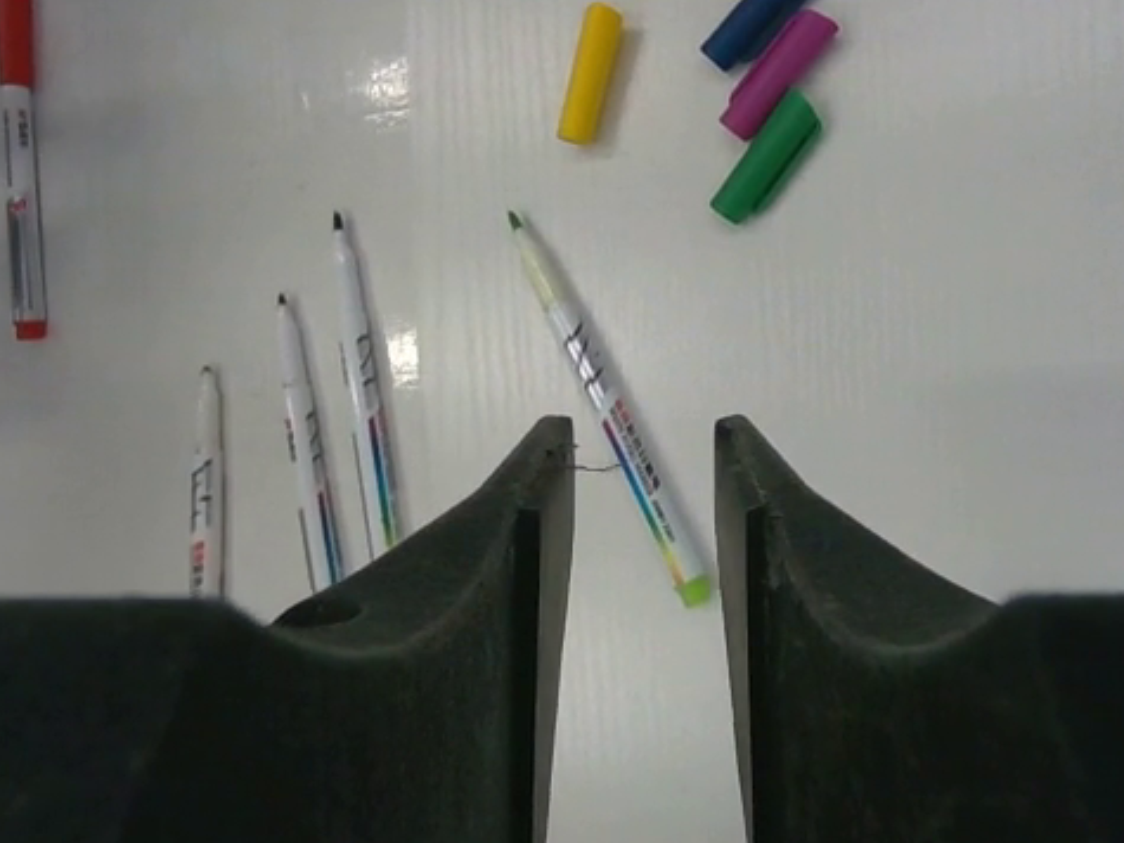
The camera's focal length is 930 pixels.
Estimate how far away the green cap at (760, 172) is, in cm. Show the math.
True size ≈ 4.0 cm
Edge pixels: (726, 219), (810, 105)
Apparent size = √((810 − 726)² + (219 − 105)²) = 142 px
Depth = focal length × true size / apparent size = 930 × 4.0 / 142 = 26.2 cm
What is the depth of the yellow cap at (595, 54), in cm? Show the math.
True size ≈ 4.2 cm
Edge pixels: (575, 143), (607, 5)
Apparent size = √((607 − 575)² + (143 − 5)²) = 142 px
Depth = focal length × true size / apparent size = 930 × 4.2 / 142 = 27.5 cm
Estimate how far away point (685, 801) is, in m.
0.286
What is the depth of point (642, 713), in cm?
29.0
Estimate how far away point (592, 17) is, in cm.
28.2
